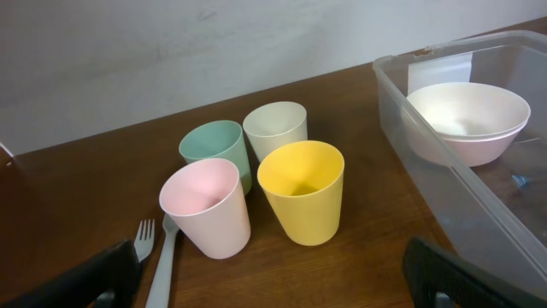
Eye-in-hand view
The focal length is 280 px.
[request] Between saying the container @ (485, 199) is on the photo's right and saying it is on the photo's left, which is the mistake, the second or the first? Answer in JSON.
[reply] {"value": "the second"}
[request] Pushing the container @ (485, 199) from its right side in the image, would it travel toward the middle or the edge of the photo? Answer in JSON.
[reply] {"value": "the middle"}
